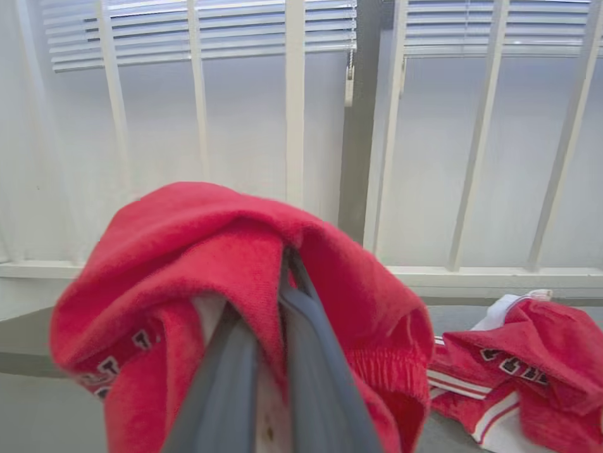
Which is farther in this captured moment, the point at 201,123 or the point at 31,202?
the point at 31,202

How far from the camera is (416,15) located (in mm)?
697

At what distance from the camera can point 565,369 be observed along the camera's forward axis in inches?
10.47

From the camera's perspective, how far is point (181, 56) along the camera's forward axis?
2.282ft

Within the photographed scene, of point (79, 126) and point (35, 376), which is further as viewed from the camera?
point (79, 126)

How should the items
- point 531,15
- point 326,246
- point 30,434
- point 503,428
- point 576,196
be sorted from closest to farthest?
1. point 326,246
2. point 503,428
3. point 30,434
4. point 531,15
5. point 576,196

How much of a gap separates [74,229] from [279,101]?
0.665m

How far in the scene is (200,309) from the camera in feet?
0.262

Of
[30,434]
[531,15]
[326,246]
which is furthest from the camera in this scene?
[531,15]

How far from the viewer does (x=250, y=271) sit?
0.080 m

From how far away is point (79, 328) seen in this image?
3.36 inches

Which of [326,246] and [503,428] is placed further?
[503,428]

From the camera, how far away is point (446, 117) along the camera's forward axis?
2.932ft

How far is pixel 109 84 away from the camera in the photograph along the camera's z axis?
63.5 cm

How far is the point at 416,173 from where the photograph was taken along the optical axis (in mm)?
947

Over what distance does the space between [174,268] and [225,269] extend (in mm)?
14

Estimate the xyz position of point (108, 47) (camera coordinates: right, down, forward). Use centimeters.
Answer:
(-42.3, -39.5, 61.9)

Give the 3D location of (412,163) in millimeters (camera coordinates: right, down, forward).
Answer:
(318, -181, 936)

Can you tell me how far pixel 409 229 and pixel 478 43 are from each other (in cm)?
51.0

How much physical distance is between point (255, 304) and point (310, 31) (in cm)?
80.1

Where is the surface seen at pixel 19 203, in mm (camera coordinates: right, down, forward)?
(-804, -67, 774)

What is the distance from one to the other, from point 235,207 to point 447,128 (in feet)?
3.132

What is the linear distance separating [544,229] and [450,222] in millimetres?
251
